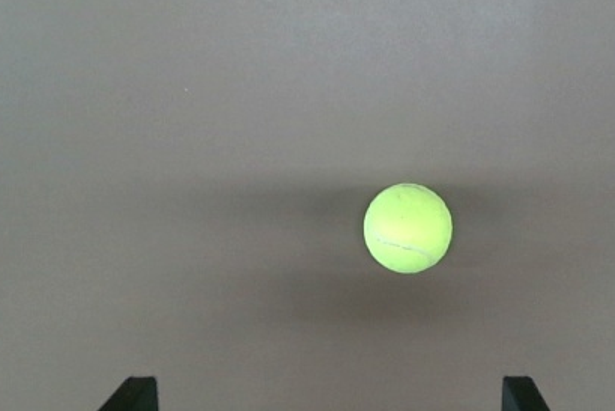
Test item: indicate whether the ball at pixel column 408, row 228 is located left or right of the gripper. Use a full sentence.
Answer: Relative to the end effector, the ball at pixel column 408, row 228 falls on the right.
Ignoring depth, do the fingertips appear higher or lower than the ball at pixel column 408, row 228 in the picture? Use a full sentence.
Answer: The fingertips are lower in the picture.
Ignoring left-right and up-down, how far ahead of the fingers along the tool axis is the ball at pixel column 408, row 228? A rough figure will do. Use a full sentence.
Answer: In the pointing direction, the distance still to close between the jaws and the ball at pixel column 408, row 228 is 25 cm.
